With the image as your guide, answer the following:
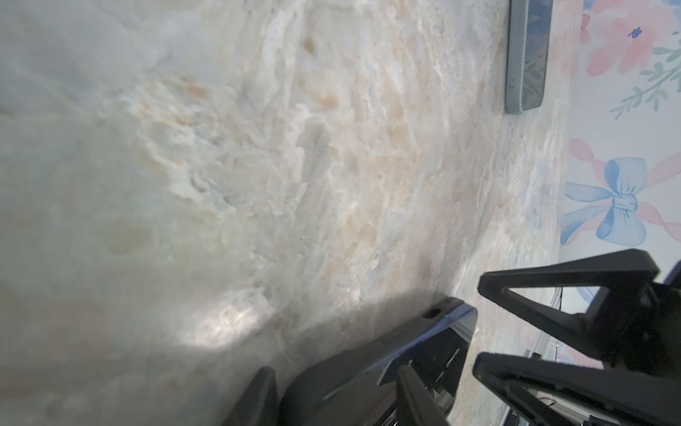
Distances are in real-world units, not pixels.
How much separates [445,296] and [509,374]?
0.059 m

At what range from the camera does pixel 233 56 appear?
0.250 ft

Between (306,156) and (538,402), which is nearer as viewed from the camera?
(306,156)

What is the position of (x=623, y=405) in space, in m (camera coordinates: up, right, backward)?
(-0.065, 0.103, -0.110)

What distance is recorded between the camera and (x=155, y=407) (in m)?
0.073

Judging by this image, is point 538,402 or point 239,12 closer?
point 239,12

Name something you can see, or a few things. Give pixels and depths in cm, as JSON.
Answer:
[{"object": "grey-edged phone", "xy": [529, 22], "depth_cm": 20.9}]

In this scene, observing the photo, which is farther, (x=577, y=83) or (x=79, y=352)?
(x=577, y=83)

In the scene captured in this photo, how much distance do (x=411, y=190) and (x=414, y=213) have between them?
0.038ft

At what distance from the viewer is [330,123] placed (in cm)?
10.3

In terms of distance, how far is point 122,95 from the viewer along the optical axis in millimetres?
61

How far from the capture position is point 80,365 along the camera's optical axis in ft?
0.200

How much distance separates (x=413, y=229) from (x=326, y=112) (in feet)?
0.258

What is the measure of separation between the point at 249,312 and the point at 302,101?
6.3cm

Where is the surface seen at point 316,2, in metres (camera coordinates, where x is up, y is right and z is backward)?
(0.062, -0.008, -0.093)

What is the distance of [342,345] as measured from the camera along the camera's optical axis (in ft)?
0.404

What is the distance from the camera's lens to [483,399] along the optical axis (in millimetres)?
291

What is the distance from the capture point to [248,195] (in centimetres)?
8.4
